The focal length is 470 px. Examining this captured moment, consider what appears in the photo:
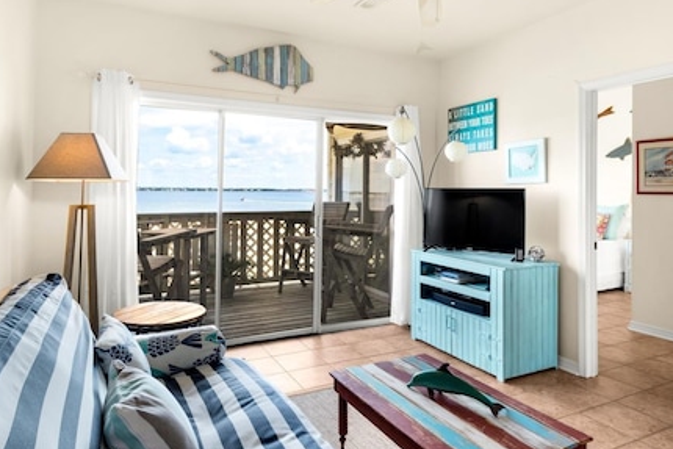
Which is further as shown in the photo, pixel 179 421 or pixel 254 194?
pixel 254 194

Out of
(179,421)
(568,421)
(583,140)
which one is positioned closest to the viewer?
(179,421)

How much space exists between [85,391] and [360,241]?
3407mm

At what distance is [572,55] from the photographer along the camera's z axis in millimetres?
3331

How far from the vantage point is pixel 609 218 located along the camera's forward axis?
20.5ft

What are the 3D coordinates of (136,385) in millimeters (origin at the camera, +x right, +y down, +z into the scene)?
(-606, 490, 1453)

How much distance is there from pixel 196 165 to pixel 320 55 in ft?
4.77

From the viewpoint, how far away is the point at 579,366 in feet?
11.0

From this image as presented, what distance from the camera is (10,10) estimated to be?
7.74 ft

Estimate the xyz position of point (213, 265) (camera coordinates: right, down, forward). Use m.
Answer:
(-1.03, 0.34, 3.98)

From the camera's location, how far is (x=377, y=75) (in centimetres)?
440

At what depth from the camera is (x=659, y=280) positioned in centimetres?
423

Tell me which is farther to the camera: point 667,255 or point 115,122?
point 667,255

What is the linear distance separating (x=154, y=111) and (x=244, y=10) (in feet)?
3.46

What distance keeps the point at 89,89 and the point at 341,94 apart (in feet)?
6.63

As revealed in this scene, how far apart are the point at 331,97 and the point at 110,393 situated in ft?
10.7

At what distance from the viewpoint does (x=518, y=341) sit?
10.8 feet

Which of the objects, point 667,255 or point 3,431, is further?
point 667,255

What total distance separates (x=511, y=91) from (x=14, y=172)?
3574 mm

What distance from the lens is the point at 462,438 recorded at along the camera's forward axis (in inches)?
63.0

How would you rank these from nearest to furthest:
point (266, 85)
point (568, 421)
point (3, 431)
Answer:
point (3, 431) → point (568, 421) → point (266, 85)

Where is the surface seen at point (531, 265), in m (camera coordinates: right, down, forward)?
(1.40, 0.29, 3.34)

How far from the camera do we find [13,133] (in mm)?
2573
